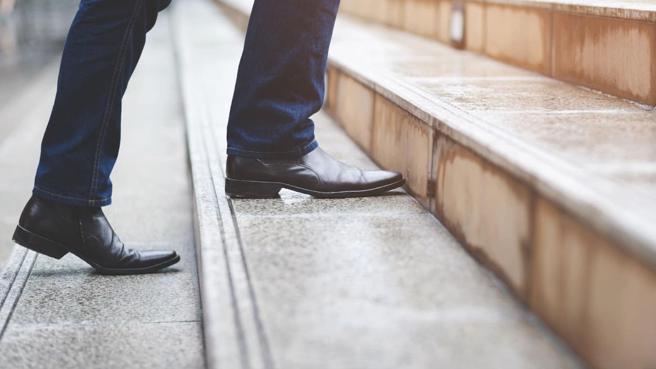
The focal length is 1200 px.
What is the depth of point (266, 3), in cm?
189.9
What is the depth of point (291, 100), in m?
1.917
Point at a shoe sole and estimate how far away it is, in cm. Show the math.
Pixel: (276, 187)
Opposite edges: (225, 189), (403, 185)
Apparent size = √((403 - 225)² + (189 - 185)²) = 178 px
Actual size ≈ 29.4 cm
Distance = focal length × actual size / apparent size = 1200 × 29.4 / 178 = 198.2 cm
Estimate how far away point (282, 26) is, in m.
1.895
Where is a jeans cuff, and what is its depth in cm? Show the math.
Pixel: (273, 154)
Opposite edges: (226, 152), (317, 147)
Apparent size = √((317 - 226)² + (152 - 147)²) = 91 px
Actual size ≈ 14.9 cm
Distance = focal length × actual size / apparent size = 1200 × 14.9 / 91 = 196.5 cm
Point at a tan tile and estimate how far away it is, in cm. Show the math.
Pixel: (484, 212)
Opposite edges: (439, 138), (525, 296)
Apparent size = √((525 - 439)² + (296 - 138)²) = 180 px
Actual size ≈ 25.8 cm
Distance = focal length × actual size / apparent size = 1200 × 25.8 / 180 = 172.0 cm
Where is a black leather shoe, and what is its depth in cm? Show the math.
Pixel: (305, 177)
Opposite edges: (227, 175), (404, 180)
Apparent size = √((404 - 227)² + (180 - 175)²) = 177 px
Actual size ≈ 29.4 cm
Distance = focal length × actual size / apparent size = 1200 × 29.4 / 177 = 199.3 cm
